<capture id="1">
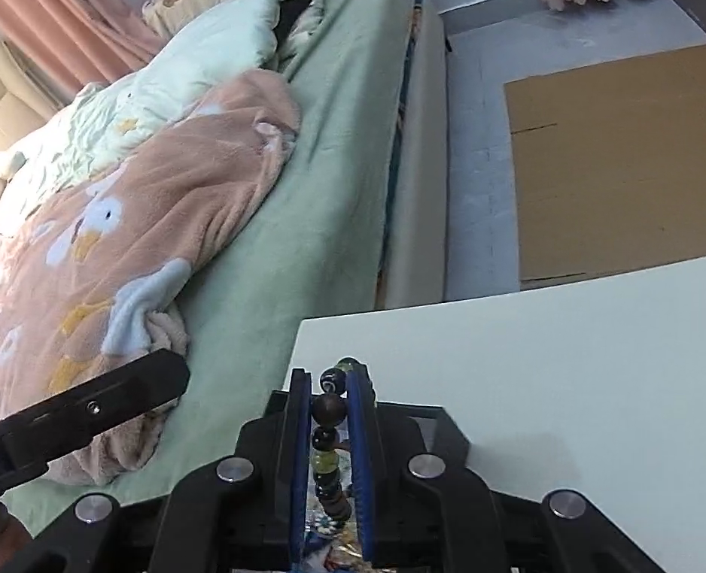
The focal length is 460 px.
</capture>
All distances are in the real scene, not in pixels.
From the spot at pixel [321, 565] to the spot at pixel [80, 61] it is 232 centimeters.
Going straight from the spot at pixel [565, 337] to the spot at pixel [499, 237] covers 69 centimeters.
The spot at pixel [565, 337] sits 26 centimeters from the camera.
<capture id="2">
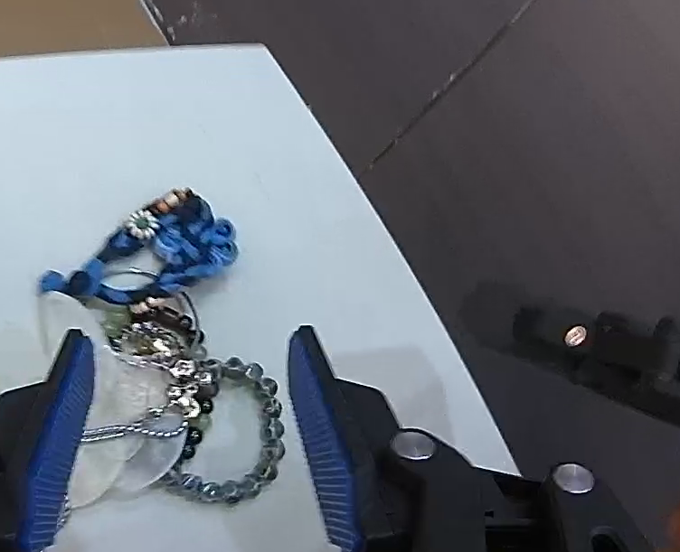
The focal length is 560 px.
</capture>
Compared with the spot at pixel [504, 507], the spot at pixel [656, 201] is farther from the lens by 47 centimeters.
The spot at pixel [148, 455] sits 20 centimeters from the camera.
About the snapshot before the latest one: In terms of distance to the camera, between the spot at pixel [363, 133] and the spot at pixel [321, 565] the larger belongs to the spot at pixel [363, 133].
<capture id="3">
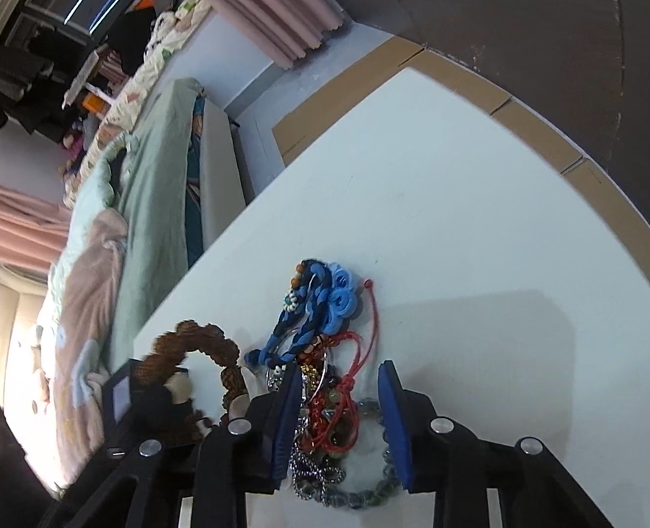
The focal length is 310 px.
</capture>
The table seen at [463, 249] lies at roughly 14 centimeters from the camera.
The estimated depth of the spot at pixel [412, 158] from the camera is 17 centimeters.
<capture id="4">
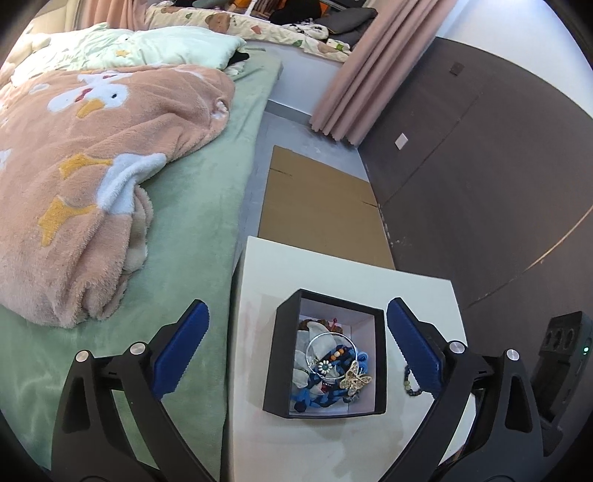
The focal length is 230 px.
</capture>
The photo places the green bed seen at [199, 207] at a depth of 29 centimeters.
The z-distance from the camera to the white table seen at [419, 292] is 37 centimeters.
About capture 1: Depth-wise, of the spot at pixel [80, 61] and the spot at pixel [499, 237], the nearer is the spot at pixel [499, 237].
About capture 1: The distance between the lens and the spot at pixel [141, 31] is 164 centimeters.
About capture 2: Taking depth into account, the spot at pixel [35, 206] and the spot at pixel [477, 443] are 28 centimeters apart.
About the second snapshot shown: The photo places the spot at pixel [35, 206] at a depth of 22 centimeters.
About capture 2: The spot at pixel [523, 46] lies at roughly 60 centimeters from the camera.
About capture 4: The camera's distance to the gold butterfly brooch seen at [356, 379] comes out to 19 centimeters.
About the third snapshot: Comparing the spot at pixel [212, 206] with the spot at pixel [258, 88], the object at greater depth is the spot at pixel [258, 88].
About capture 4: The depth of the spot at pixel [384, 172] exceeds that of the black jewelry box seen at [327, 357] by 115 centimeters.
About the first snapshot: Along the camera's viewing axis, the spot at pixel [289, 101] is 61 centimeters out.
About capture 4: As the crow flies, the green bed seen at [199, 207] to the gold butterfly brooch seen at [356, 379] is 28 centimeters.
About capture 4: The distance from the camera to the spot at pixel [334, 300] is 22 centimeters.
